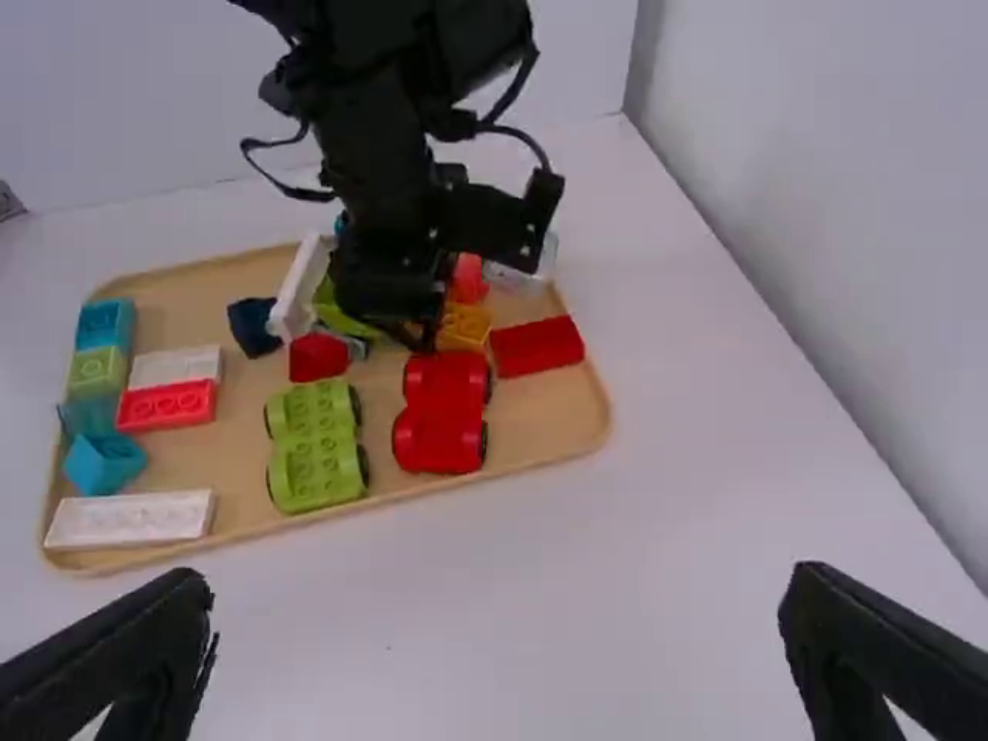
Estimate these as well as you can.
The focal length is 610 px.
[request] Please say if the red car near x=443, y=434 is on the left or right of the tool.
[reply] left
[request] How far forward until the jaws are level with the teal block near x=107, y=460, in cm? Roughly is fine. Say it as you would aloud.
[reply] twenty-five centimetres
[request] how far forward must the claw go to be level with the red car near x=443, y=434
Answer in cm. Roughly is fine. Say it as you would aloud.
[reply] twenty-seven centimetres
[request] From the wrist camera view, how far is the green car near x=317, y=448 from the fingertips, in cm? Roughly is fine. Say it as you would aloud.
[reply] thirty-three centimetres
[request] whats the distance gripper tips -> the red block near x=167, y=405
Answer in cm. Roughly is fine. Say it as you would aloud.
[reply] forty-one centimetres
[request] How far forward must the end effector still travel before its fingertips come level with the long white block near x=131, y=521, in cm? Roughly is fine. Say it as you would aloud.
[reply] twenty-three centimetres
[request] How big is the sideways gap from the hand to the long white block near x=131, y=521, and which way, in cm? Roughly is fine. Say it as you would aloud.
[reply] twenty-three centimetres left
